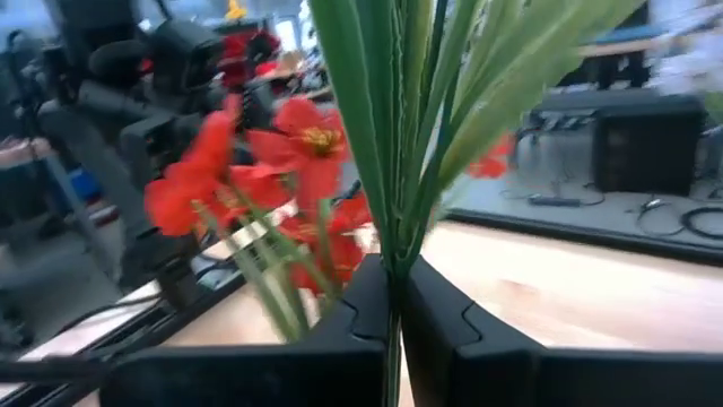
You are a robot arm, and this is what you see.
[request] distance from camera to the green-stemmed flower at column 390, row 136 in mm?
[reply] It's about 86 mm away.
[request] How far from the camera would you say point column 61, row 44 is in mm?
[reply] Roughly 311 mm from the viewpoint.
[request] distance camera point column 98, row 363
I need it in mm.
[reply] The camera is 444 mm from point column 98, row 363.
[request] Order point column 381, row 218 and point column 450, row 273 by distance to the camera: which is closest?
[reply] The nearer one is point column 381, row 218.
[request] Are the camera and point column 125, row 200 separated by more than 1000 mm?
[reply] No.
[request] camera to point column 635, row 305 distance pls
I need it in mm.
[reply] It's 396 mm away.
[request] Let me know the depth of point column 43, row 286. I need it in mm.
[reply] Roughly 2334 mm.
